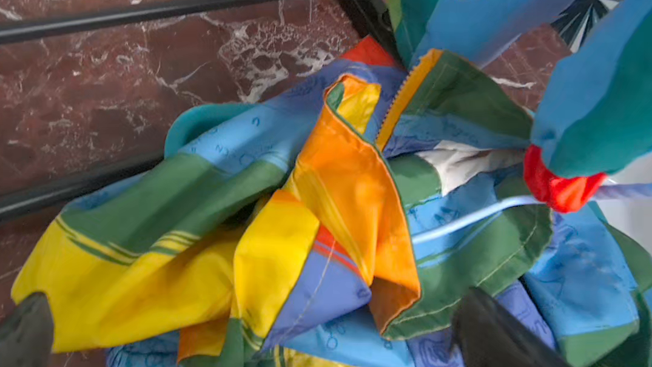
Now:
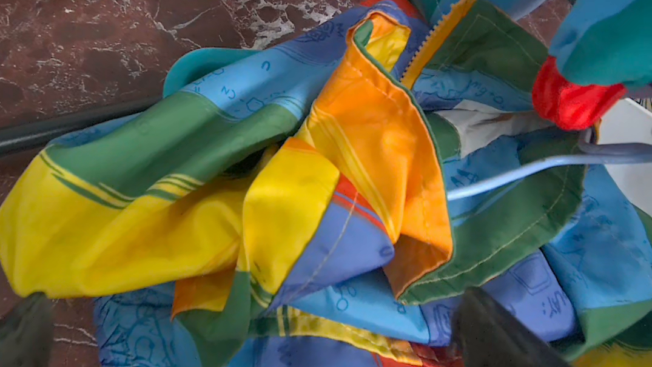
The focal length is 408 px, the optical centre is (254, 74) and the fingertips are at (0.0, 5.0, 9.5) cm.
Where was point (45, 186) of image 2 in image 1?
[61, 248]
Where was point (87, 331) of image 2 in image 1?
out of view
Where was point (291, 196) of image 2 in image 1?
[276, 246]
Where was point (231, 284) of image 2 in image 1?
[227, 330]
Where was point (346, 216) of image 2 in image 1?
[325, 263]
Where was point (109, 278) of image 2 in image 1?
[119, 329]
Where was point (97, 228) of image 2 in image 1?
[107, 284]
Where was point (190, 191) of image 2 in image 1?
[188, 246]
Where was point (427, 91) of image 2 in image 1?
[407, 135]
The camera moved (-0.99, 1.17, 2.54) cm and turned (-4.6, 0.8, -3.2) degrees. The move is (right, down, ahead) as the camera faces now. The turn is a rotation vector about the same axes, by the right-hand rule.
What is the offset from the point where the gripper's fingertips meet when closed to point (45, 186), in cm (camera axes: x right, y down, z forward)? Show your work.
In image 1: (61, 248)
Lens distortion: small, but non-square pixels can throw off triangulation
Depth ≈ 15.1 cm
Right of the camera ≈ -7.7 cm
Down from the camera ≈ 3.9 cm
From the fingertips = (right, down, depth) - fingertips = (-7.7, 3.9, 15.1) - (0.0, 5.0, 9.5) = (-7.7, -1.1, 5.6) cm
Would closing now pinch that exact spot? no
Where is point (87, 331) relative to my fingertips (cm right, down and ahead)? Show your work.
In image 1: out of view, so can't triangulate
Depth ≈ 27.2 cm
Right of the camera ≈ -11.1 cm
Down from the camera ≈ 16.1 cm
From the fingertips = (right, down, depth) - fingertips = (-11.1, 16.1, 27.2) - (0.0, 5.0, 9.5) = (-11.1, 11.1, 17.7) cm
Would closing now pinch that exact spot? no
